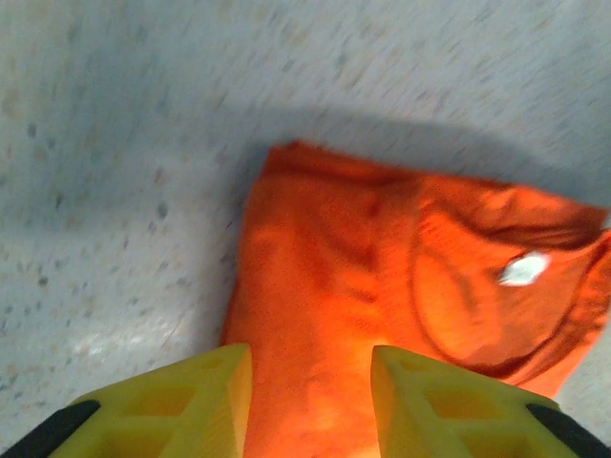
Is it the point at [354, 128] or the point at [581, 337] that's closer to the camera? The point at [354, 128].
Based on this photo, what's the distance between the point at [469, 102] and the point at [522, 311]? 10.6 centimeters.
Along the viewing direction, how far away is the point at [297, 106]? 13.5 centimeters.
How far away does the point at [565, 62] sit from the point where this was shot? 19.7 centimeters.
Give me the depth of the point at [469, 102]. 17.3 centimeters.
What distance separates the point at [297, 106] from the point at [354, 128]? 2.7 centimeters.
